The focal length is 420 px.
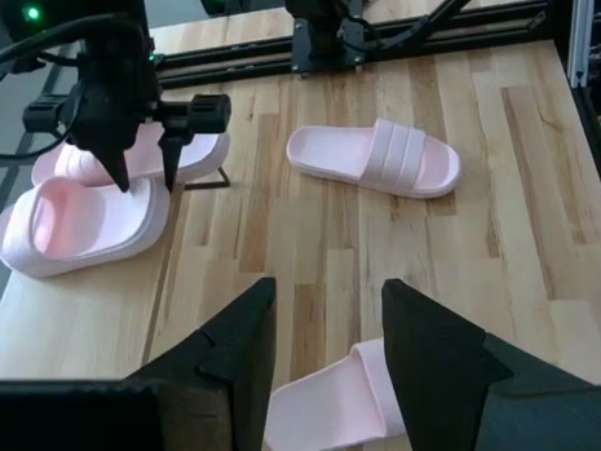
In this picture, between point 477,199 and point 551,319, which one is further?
point 477,199

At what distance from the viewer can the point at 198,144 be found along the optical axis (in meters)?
0.483

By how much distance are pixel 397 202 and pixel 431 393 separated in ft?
1.751

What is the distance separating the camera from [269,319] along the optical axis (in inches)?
3.44

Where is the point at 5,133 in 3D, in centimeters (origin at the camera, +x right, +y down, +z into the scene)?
(-154.0, -47.9, 215.6)

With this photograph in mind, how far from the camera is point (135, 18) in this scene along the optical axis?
30.0cm

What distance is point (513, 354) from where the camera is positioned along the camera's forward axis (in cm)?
6.7

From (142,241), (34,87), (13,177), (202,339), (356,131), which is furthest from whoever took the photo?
(34,87)

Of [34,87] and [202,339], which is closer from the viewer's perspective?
[202,339]

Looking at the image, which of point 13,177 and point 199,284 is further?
point 13,177

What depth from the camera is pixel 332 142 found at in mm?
627

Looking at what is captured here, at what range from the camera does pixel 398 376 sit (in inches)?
3.53

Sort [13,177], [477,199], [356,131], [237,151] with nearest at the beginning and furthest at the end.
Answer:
1. [477,199]
2. [356,131]
3. [237,151]
4. [13,177]

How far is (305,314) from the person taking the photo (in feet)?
1.785

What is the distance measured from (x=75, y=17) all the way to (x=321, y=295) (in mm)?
401

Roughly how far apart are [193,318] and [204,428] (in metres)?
0.557

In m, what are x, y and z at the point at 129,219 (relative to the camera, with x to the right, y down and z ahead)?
(-0.182, -0.007, 0.444)

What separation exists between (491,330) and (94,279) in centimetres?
45.8

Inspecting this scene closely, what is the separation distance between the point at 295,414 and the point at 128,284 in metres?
0.231

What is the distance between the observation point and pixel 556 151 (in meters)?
0.580

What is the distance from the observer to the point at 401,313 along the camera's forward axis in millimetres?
86

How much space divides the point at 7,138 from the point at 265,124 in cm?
206.3

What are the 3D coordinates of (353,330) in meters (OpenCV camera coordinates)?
(0.066, 0.131, 0.523)
